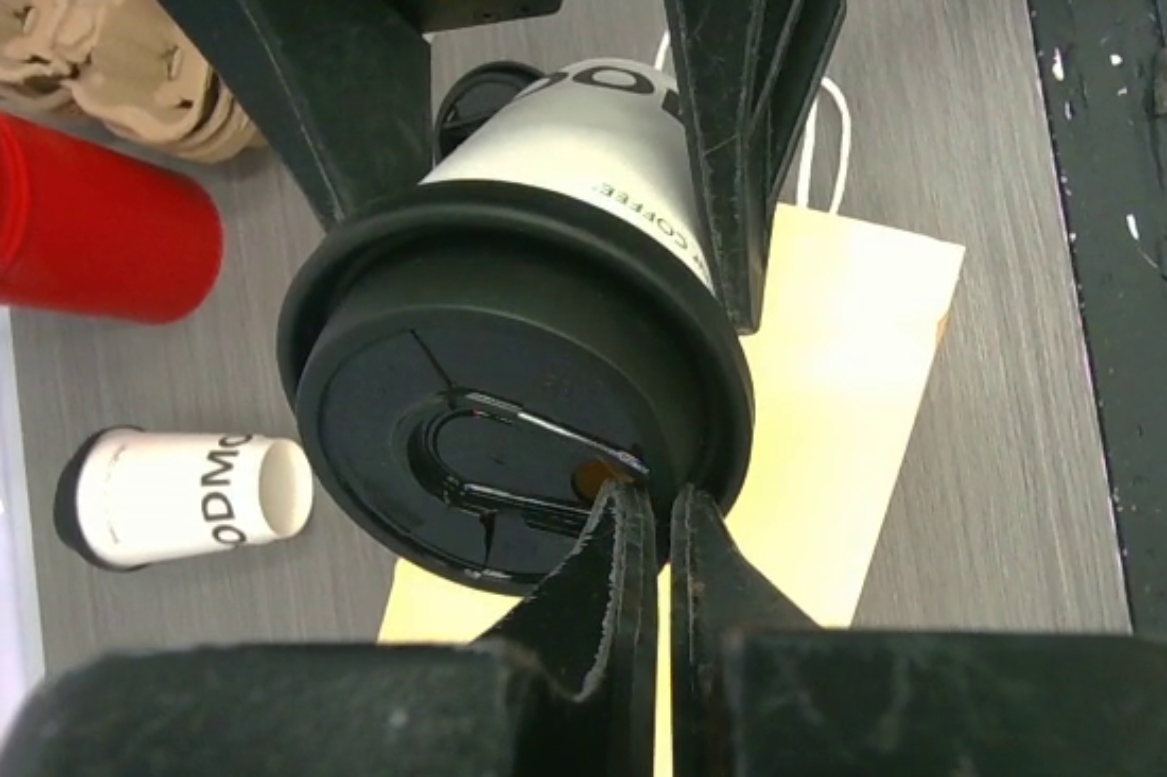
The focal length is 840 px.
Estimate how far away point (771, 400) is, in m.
0.363
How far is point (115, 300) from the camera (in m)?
0.506
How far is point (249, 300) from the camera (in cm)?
54.9
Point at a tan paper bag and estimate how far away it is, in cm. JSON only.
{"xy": [858, 289], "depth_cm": 35.5}
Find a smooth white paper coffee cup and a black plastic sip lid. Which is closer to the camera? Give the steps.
Smooth white paper coffee cup: at (141, 499), depth ≈ 47.7 cm
Black plastic sip lid: at (495, 351), depth ≈ 12.8 cm
Comparison: 12.8 < 47.7
Answer: black plastic sip lid
